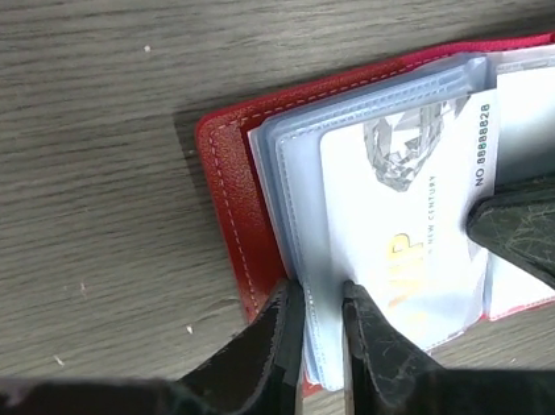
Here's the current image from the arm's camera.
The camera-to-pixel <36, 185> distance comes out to 124 millimetres.
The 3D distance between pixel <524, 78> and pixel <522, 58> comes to 5 millimetres.
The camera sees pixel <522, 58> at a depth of 137 millimetres.
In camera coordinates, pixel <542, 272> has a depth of 147 millimetres.
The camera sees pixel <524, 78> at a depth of 138 millimetres.
